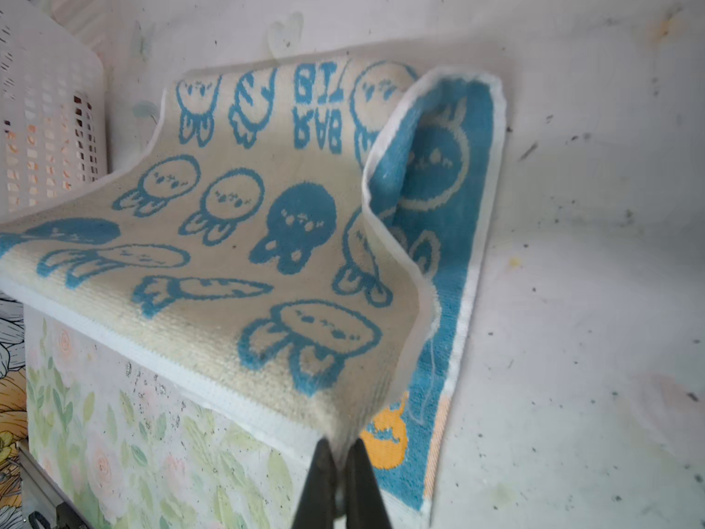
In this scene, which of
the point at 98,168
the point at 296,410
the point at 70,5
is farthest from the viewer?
the point at 70,5

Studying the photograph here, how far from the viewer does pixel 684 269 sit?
0.429 ft

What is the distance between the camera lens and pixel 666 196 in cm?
13.3

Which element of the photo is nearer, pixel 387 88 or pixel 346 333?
pixel 346 333

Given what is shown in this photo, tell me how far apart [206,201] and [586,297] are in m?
0.23

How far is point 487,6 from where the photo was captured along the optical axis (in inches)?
6.47

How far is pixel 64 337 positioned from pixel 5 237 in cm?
37.3

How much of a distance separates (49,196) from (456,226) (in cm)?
36.9

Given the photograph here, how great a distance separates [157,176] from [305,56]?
0.14 m

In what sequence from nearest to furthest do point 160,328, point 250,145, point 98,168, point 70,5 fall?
point 160,328
point 250,145
point 98,168
point 70,5

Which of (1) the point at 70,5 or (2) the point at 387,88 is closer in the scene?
(2) the point at 387,88

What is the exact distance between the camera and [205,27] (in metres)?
0.27

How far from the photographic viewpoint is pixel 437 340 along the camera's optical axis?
0.18 m

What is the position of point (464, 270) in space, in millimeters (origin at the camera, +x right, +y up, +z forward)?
(60, -4, 170)

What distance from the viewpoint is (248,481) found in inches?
10.08

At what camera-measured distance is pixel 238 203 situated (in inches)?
8.26

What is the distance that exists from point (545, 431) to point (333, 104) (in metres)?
0.20

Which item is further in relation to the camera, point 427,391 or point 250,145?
point 250,145

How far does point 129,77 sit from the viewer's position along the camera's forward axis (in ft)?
1.08

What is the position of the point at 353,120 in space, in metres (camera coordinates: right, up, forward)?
(0.000, 0.076, 0.181)

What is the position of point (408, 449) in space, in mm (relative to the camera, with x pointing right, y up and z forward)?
(33, -104, 184)

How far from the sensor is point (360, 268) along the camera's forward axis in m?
0.16

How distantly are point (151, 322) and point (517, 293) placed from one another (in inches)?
6.59
